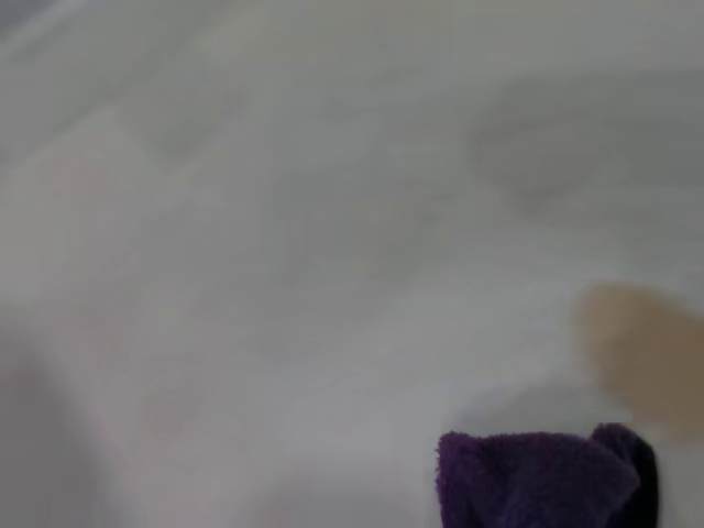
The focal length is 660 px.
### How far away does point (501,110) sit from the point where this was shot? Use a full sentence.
The camera's distance to point (501,110) comes out to 10.2 inches.

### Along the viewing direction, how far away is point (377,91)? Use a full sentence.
From the viewpoint of this photo, point (377,91) is 11.1 inches away.

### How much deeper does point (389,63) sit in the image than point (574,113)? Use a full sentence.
The depth of point (389,63) exceeds that of point (574,113) by 1.6 inches.

